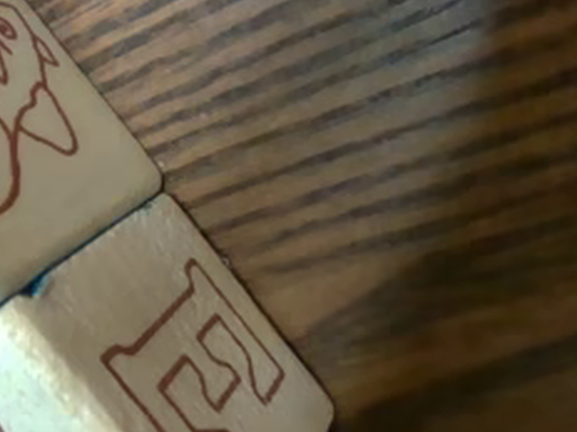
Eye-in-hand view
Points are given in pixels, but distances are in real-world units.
Q: How far is it from pixel (x=11, y=78) over to pixel (x=426, y=234)?
A: Around 4.2 cm, point to point.
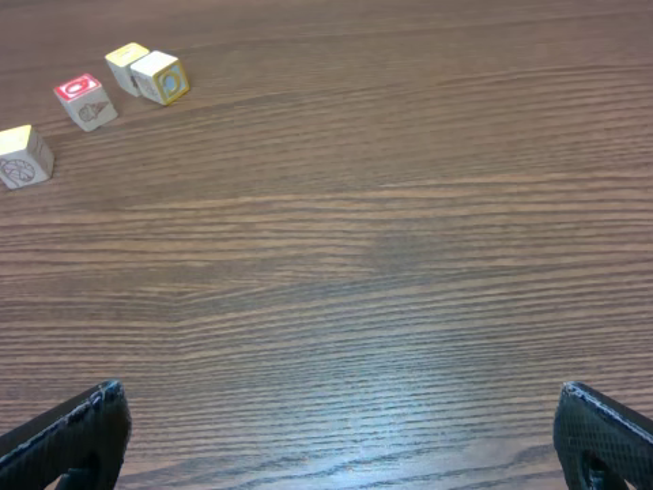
Q: How far is it from pixel (x=489, y=402) over to pixel (x=101, y=138)?
A: Around 34.0 cm, point to point.
